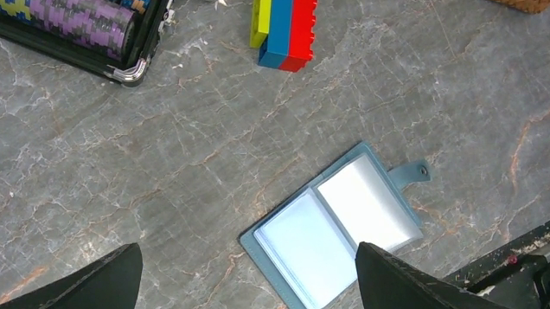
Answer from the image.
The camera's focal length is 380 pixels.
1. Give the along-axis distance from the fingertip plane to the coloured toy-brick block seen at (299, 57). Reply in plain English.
8.9in ahead.
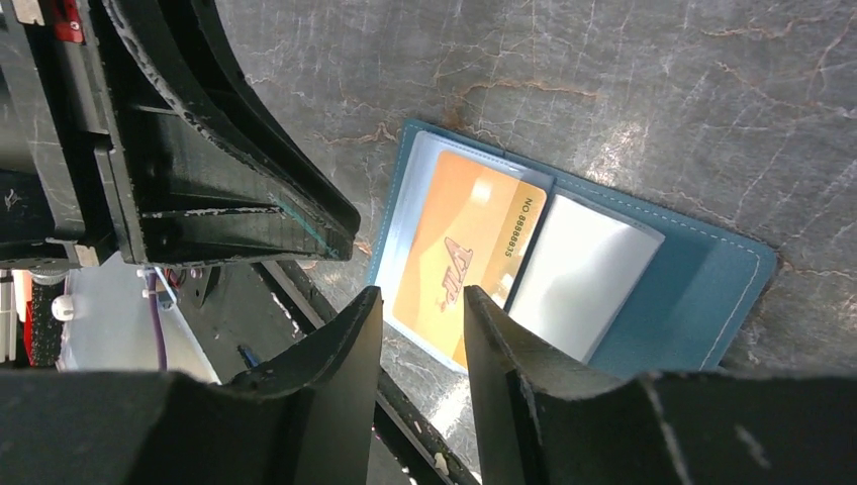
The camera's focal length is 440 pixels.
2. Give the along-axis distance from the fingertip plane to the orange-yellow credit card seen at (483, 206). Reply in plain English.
1.8in ahead.
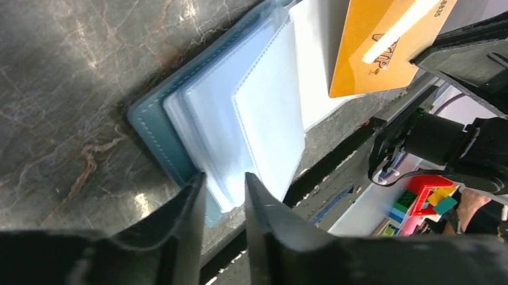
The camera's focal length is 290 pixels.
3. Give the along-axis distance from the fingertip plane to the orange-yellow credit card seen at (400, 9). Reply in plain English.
2.4in ahead.
